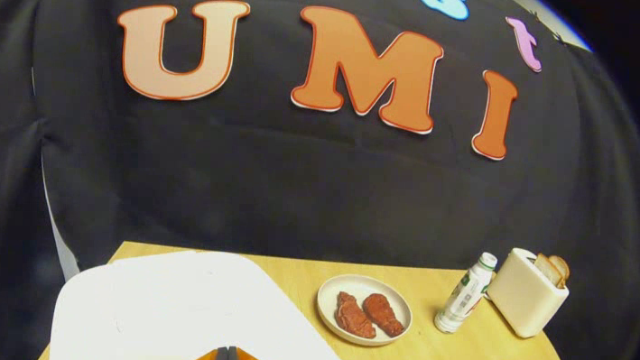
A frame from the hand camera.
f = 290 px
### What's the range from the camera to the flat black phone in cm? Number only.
Not in frame.

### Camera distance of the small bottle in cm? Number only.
49.2

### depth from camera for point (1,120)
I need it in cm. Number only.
34.6

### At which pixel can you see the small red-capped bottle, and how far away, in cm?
Not found.

